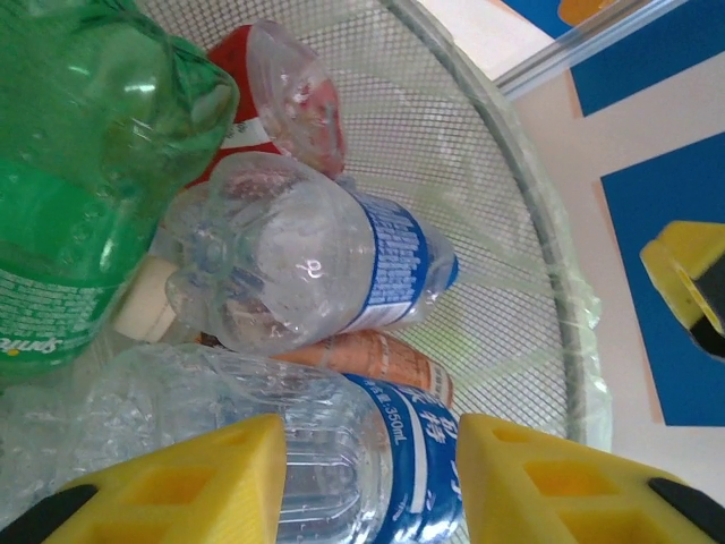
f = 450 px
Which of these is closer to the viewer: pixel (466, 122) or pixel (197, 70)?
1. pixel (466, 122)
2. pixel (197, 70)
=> 2
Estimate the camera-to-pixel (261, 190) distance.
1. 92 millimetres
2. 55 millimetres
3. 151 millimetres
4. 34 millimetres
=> 3
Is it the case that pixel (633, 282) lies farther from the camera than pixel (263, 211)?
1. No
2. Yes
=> 2
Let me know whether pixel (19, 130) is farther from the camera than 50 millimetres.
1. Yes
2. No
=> 1
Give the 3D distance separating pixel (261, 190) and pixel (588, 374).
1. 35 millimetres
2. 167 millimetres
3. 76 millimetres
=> 2
